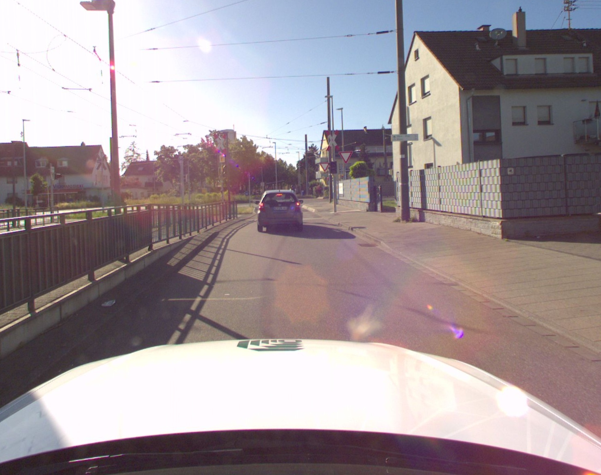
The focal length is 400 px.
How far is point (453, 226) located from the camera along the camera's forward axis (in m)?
12.6

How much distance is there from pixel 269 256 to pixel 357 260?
6.48ft

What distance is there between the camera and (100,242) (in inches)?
222

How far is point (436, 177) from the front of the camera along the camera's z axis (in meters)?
13.5

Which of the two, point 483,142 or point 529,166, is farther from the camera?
point 483,142

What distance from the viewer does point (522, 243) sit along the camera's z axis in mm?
9218

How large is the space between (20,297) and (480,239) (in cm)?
953

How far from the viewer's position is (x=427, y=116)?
84.5ft

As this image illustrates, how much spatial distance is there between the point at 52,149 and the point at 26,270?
76172mm

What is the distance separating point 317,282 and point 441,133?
20768 mm

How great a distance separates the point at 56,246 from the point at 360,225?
469 inches

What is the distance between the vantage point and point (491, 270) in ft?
23.8

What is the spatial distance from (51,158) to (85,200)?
53.4 ft

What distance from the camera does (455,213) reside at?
1250 centimetres

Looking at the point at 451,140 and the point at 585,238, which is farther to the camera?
the point at 451,140

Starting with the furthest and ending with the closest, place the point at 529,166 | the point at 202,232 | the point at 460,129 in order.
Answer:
the point at 460,129 > the point at 202,232 > the point at 529,166

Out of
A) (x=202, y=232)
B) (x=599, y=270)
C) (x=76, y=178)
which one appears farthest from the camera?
(x=76, y=178)

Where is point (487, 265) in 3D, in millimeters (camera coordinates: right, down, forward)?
(3322, 458, 7582)

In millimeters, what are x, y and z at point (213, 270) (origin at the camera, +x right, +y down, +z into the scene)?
(-1709, 610, 7596)

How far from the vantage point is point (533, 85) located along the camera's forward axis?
2194 cm

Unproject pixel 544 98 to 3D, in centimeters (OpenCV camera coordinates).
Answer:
(1354, -775, 2279)

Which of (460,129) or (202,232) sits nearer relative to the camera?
(202,232)

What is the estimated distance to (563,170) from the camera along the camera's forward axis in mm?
10118
